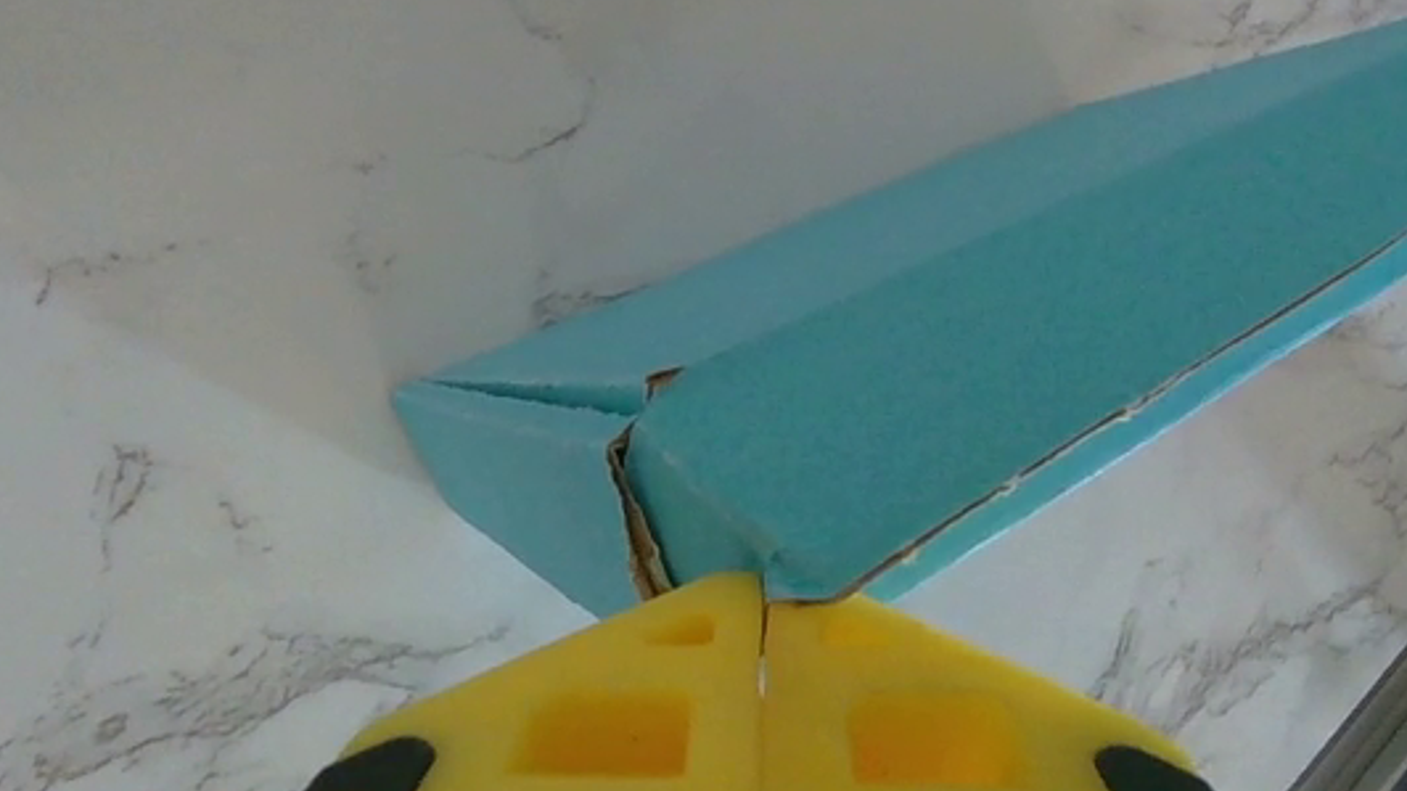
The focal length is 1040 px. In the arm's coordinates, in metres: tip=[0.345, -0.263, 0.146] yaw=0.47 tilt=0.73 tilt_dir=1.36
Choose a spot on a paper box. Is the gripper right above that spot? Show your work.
Paper box: at (847, 398)
Where the gripper would land: (597, 551)
Error right in the image ≈ 0.018 m
Error up in the image ≈ 0.021 m
Image right, in the arm's axes = (cos(yaw), sin(yaw)) = (cos(0.47), sin(0.47)) = (0.892, 0.453)
Image up, in the arm's axes = (-sin(yaw), cos(yaw)) = (-0.453, 0.892)
Move = error right × image right + error up × image up = 0.018 × (0.892, 0.453) + 0.021 × (-0.453, 0.892) = (0.007, 0.027) m
New position = tip + move = (0.345, -0.263) + (0.007, 0.027) = (0.352, -0.236) m
Length of the move = √(0.007² + 0.027²) = 0.028 m
Lined up (within 0.02 m)? 0.028 ≥ 0.02, so no
